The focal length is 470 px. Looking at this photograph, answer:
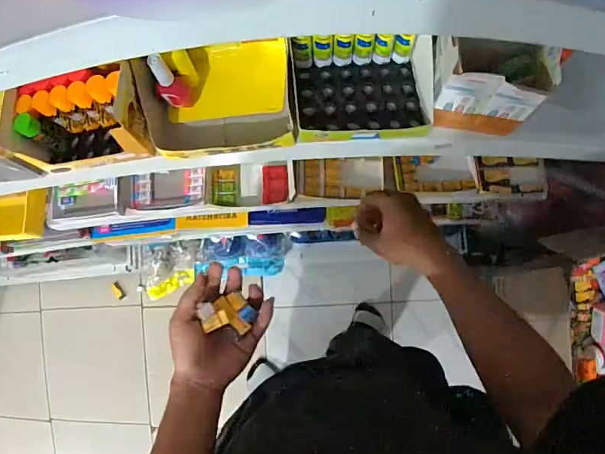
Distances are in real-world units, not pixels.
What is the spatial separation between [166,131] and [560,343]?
1.930 feet

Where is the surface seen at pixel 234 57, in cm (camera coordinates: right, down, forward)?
(-6.9, -18.1, 46.6)

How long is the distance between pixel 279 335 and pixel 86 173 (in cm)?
106.7

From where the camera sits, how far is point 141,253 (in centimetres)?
128.1

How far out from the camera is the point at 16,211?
2.641ft

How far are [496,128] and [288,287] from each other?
1051mm

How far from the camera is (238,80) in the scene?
0.462 meters

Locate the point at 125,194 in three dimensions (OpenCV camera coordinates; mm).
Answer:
(-301, -62, 762)

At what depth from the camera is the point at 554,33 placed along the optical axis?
0.238m

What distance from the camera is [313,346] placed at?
1431 mm

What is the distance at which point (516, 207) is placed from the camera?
102.0cm

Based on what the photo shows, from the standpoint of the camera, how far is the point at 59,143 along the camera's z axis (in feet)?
1.467

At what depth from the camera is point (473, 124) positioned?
445 mm

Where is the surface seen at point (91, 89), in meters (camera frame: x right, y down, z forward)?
(-0.195, -0.136, 0.397)

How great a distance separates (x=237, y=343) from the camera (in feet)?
1.641
